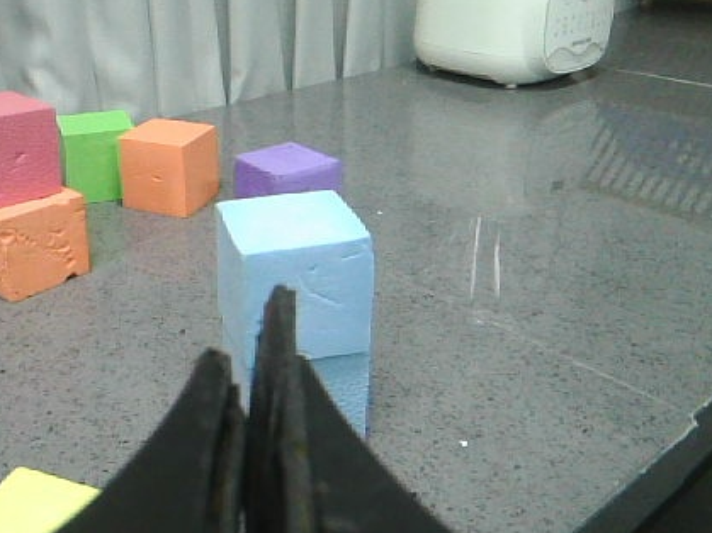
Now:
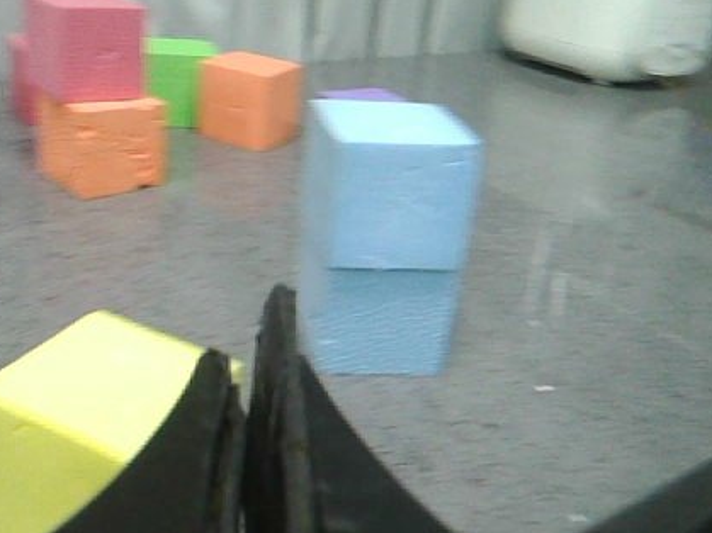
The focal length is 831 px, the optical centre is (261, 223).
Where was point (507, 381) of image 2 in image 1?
[428, 441]
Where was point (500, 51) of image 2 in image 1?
[415, 65]
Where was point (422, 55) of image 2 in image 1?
[340, 79]
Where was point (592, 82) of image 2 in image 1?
[503, 87]
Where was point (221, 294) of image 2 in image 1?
[153, 389]
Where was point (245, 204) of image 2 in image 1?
[173, 281]
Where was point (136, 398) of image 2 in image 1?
out of view
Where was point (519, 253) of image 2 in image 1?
[437, 295]
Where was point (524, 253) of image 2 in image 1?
[442, 294]
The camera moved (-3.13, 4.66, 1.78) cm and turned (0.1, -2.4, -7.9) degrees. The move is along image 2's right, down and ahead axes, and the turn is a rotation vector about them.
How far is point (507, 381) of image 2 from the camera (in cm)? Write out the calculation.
In image 1: (428, 441)
Lens distortion: small
Without the rotation = (428, 441) rotated by (-0.1, 2.4, 7.9) degrees = (432, 468)
Shift in y = 468 - 381 = 87 px
Pixels from centre = 468 - 223 = 245 px
Depth = (focal length * move down - pixels from centre * move ahead) / shift = (831 * 4.66 - 245 * 1.78) / 87 = (3872.46 - 436.1) / 87 = 3436.36 / 87 = 39.5 cm
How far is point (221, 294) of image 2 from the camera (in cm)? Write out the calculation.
In image 1: (153, 389)
Lens distortion: small
Without the rotation = (153, 389) rotated by (-0.1, 2.4, 7.9) degrees = (166, 376)
Shift in y = 376 - 294 = 82 px
Pixels from centre = 376 - 223 = 153 px
Depth = (focal length * move down - pixels from centre * move ahead) / shift = (831 * 4.66 - 153 * 1.78) / 82 = (3872.46 - 272.34) / 82 = 3600.12 / 82 = 43.9 cm
